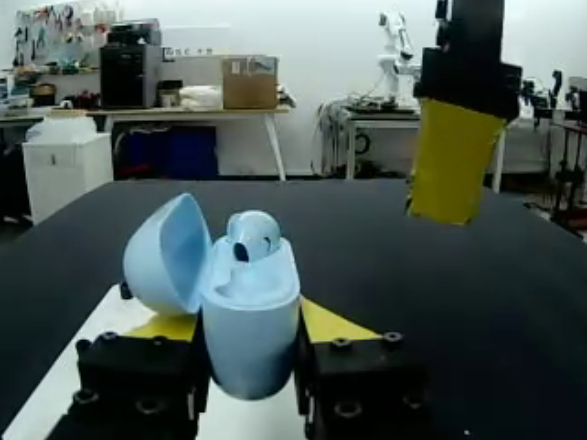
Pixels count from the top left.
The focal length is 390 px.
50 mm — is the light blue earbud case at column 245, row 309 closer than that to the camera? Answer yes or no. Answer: no
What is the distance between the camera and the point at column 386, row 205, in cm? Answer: about 55.3 cm
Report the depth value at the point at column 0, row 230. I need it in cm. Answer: about 210.4 cm
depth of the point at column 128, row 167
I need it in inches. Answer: about 102.9 in
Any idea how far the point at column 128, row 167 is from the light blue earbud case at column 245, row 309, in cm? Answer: about 281.4 cm
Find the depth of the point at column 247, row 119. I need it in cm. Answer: about 292.5 cm
